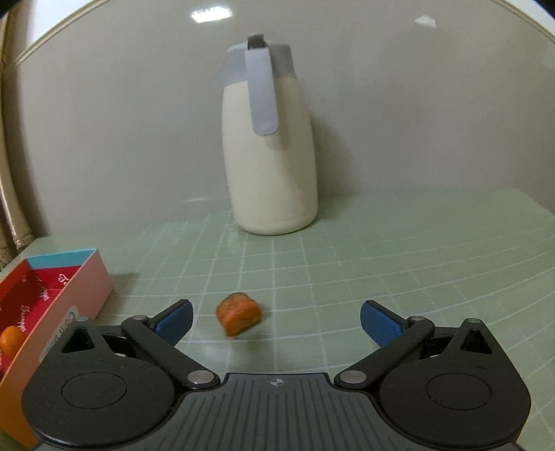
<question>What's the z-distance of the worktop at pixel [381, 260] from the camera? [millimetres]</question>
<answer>276 millimetres</answer>
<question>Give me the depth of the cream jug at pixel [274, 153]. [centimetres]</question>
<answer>29.8 centimetres</answer>
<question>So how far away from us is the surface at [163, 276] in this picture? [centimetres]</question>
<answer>29.3 centimetres</answer>
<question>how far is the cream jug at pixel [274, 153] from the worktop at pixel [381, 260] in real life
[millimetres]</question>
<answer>177 millimetres</answer>
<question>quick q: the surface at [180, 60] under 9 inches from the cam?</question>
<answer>no</answer>
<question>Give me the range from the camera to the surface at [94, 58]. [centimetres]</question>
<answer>34.3 centimetres</answer>
